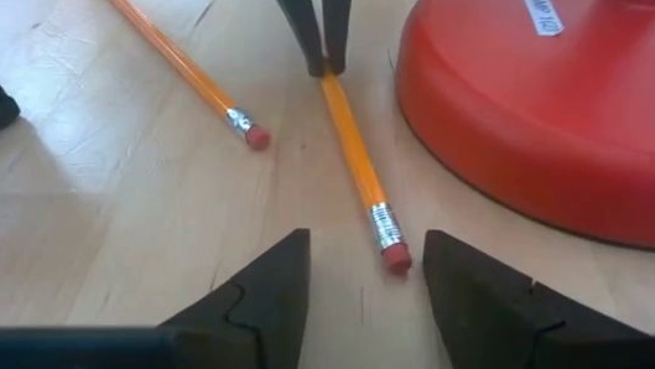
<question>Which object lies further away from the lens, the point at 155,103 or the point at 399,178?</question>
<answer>the point at 155,103</answer>
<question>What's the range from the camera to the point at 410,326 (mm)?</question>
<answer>98 mm</answer>
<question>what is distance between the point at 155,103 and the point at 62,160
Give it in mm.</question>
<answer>40 mm</answer>
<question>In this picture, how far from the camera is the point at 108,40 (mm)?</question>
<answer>201 mm</answer>
